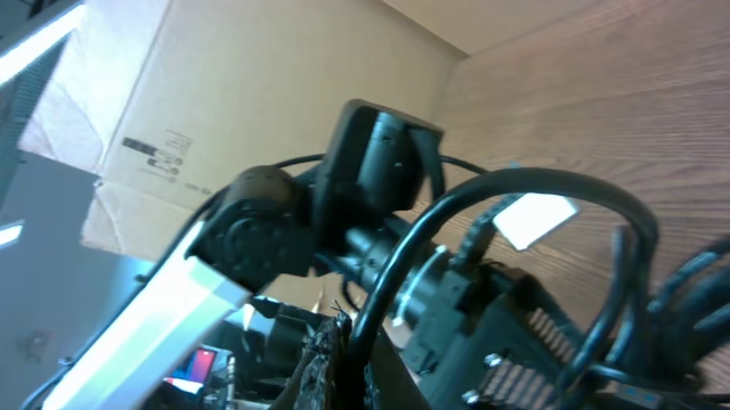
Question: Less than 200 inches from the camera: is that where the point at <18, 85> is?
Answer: Yes.

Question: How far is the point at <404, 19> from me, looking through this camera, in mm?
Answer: About 932 millimetres.

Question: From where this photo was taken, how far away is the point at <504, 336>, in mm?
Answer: About 168 millimetres.

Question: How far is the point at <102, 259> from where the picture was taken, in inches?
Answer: About 124.1 inches.

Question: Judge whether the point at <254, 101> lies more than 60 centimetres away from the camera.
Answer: Yes.

